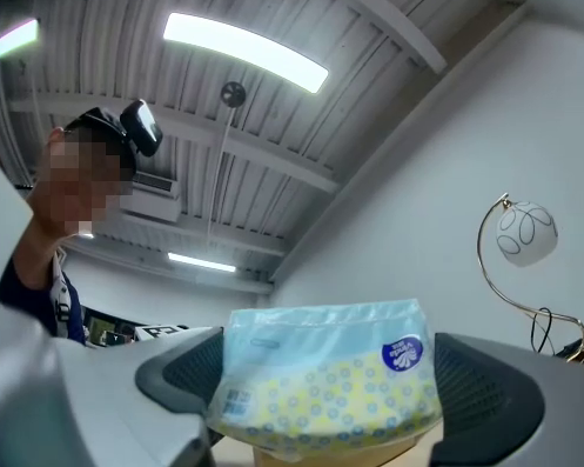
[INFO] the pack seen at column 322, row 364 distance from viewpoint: 0.06 metres
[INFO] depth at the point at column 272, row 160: 1.91 metres
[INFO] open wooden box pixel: not visible
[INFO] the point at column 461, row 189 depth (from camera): 0.86 metres
